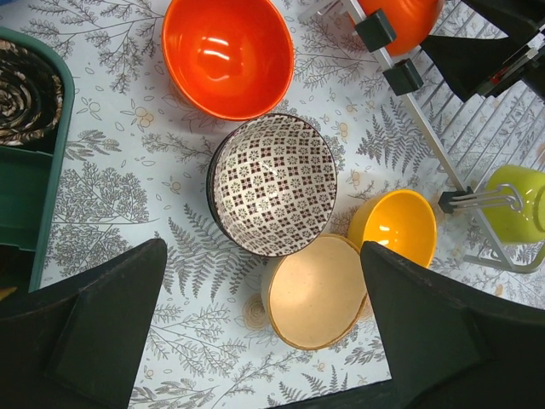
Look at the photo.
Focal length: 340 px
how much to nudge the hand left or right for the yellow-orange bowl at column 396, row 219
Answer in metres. Right 0.154m.
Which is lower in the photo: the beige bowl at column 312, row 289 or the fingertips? The beige bowl at column 312, row 289.
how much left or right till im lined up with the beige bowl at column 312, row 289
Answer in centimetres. Right 5.3cm.
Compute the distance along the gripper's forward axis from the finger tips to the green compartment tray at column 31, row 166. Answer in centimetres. 10.8cm.
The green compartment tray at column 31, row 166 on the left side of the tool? Yes.
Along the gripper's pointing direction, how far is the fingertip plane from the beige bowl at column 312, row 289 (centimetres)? 8.5cm.
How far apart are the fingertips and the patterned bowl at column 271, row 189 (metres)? 0.178m.
